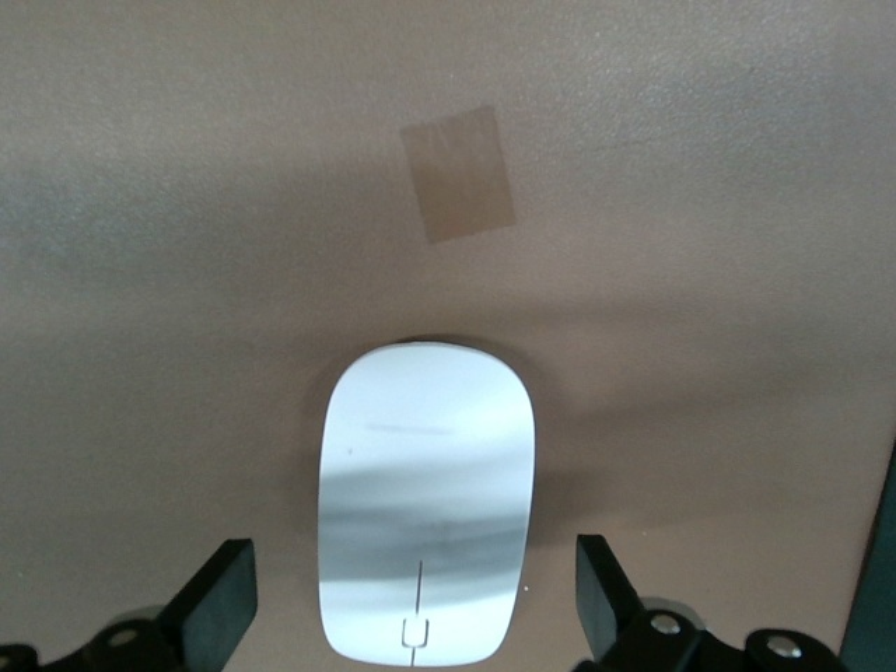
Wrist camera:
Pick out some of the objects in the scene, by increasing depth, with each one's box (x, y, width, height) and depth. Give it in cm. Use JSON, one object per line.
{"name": "brown tape piece", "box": [400, 106, 115, 138], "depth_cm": 14.1}
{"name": "white computer mouse", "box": [318, 342, 217, 324], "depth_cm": 15.1}

